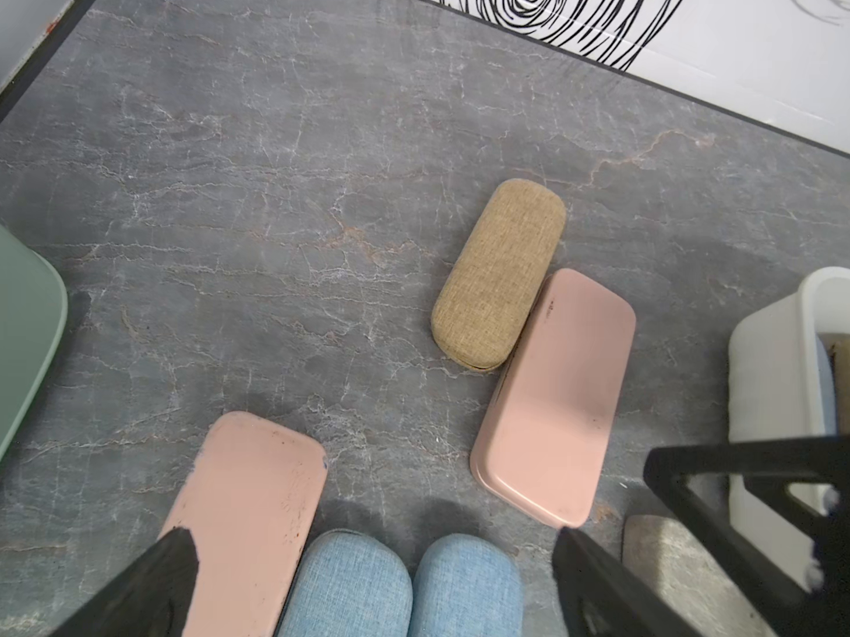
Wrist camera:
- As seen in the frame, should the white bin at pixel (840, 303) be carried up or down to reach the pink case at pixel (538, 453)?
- Down
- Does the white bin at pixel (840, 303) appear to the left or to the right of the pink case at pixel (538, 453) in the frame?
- Right
